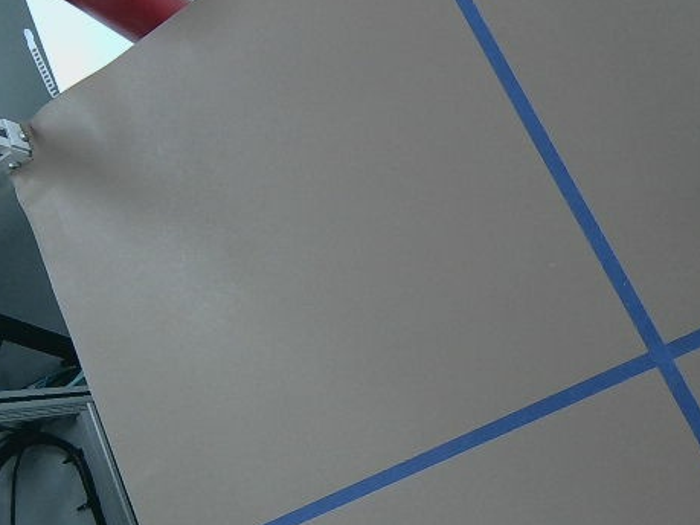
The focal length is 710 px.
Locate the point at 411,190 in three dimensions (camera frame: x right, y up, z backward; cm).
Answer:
(4.2, 5.0, -49.0)

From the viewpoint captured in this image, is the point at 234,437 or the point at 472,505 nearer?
the point at 472,505

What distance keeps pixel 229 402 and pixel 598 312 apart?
265mm

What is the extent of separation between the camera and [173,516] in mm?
523

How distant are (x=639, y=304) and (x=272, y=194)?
264 millimetres

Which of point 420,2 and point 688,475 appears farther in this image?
point 420,2

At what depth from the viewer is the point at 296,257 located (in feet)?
1.686

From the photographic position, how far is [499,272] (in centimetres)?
46.2

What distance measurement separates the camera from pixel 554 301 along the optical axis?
0.448 m

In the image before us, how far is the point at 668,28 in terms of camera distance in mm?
444

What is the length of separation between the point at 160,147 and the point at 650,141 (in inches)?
14.04

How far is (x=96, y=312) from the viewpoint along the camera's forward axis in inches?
22.27

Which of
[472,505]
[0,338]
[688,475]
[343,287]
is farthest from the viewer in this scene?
[0,338]

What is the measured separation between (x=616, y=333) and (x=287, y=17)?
327 mm

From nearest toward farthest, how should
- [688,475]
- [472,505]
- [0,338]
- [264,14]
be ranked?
[688,475], [472,505], [264,14], [0,338]

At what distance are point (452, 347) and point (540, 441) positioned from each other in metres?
0.081

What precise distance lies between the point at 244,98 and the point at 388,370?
23.3cm

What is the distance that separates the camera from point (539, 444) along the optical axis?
441mm

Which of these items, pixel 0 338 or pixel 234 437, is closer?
pixel 234 437

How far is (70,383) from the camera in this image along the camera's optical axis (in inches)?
57.83

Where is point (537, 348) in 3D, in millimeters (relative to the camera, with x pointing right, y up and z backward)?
(119, -55, -448)

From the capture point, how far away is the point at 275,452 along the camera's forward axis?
1.645ft

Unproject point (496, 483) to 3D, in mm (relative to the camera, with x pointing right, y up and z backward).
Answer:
(93, -141, -447)
